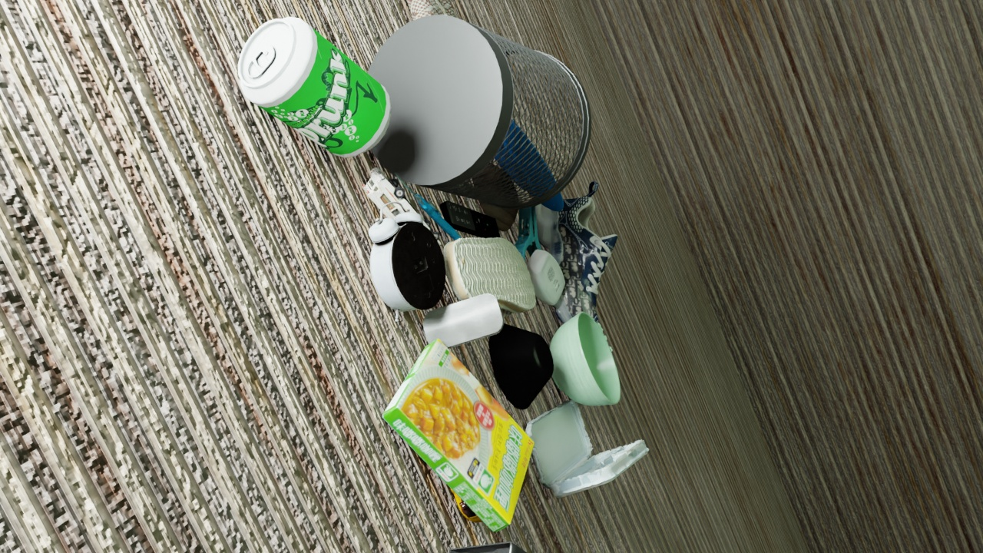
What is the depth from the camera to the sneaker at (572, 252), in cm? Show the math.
Edge pixels: (570, 199), (596, 321)
True size across the line of sight ~ 21.7 cm
Apparent size = sqrt((596 - 570)**2 + (321 - 199)**2) = 125 px
Focal length ~ 700 px
Distance = focal length * true size / apparent size = 700 * 21.7 / 125 = 121.5 cm
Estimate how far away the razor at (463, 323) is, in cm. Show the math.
Edge pixels: (424, 333), (501, 311)
True size across the line of sight ~ 9.6 cm
Apparent size = sqrt((501 - 424)**2 + (333 - 311)**2) = 80 px
Distance = focal length * true size / apparent size = 700 * 9.6 / 80 = 84.0 cm
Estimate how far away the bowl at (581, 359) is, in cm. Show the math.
Edge pixels: (577, 314), (603, 405)
True size across the line of sight ~ 14.8 cm
Apparent size = sqrt((603 - 577)**2 + (405 - 314)**2) = 95 px
Distance = focal length * true size / apparent size = 700 * 14.8 / 95 = 109.1 cm
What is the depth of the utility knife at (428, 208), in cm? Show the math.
Edge pixels: (397, 177), (458, 239)
True size across the line of sight ~ 10.5 cm
Apparent size = sqrt((458 - 397)**2 + (239 - 177)**2) = 87 px
Distance = focal length * true size / apparent size = 700 * 10.5 / 87 = 84.5 cm
